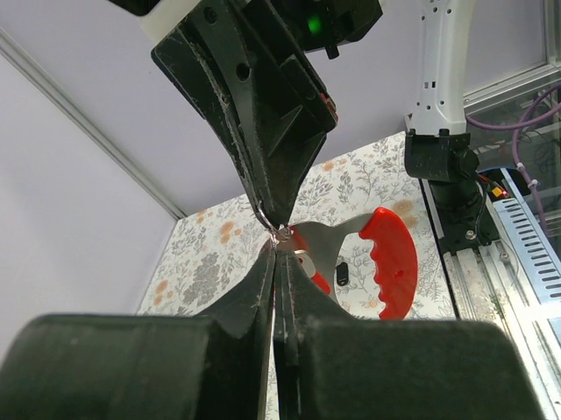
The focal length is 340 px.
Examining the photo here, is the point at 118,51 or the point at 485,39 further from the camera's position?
the point at 118,51

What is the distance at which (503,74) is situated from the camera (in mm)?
712

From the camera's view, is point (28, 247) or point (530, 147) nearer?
point (530, 147)

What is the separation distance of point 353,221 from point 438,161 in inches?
13.70

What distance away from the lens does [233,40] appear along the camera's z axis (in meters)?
0.170

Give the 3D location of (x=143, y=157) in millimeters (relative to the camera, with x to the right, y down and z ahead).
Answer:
(-400, -165, 971)

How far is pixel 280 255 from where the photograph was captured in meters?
0.131

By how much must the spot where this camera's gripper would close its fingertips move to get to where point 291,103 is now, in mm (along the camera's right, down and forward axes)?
(9, -84, 51)

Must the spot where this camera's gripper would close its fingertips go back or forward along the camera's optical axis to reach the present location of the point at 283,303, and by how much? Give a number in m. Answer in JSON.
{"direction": "back", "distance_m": 0.063}

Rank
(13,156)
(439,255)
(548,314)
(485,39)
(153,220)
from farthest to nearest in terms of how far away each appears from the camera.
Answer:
(153,220) → (13,156) → (485,39) → (439,255) → (548,314)

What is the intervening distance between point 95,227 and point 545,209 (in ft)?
3.018

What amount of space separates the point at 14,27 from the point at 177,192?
536 millimetres

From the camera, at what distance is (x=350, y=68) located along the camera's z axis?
74.3 centimetres

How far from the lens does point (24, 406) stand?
0.028m

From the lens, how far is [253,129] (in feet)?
0.552

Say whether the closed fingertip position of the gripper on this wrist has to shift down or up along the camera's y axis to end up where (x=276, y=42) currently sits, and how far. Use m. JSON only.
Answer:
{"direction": "up", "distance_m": 0.119}

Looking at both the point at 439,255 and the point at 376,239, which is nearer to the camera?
the point at 376,239

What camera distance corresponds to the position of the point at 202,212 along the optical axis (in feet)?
3.340

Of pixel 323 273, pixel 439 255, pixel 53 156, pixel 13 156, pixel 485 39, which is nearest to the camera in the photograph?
pixel 323 273

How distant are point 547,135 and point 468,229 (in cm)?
24.3

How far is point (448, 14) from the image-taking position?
412mm

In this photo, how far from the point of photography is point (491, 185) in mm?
557

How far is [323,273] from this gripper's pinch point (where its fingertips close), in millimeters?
39

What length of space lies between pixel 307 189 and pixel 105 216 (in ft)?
1.726

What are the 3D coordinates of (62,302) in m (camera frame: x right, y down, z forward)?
(-0.474, 0.189, 0.725)

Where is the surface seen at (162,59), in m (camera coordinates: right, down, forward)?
(-0.066, -0.086, 0.186)

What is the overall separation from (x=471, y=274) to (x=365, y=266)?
16.0cm
